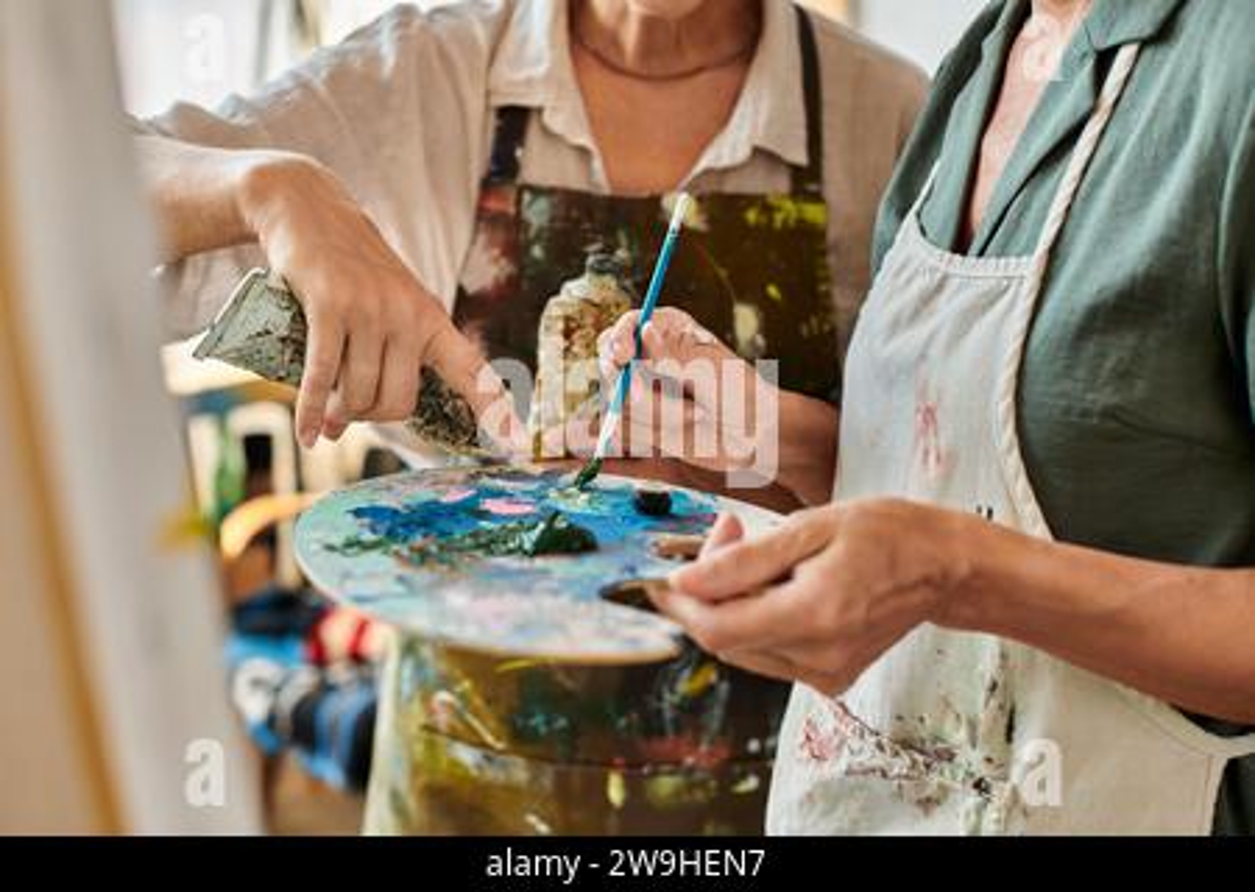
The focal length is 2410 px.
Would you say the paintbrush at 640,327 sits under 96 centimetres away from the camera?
No
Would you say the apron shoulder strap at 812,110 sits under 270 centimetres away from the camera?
Yes
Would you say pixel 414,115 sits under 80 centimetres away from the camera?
No
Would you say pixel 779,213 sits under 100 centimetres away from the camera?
No
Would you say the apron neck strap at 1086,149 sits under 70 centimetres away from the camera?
No
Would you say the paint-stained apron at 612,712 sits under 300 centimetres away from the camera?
Yes
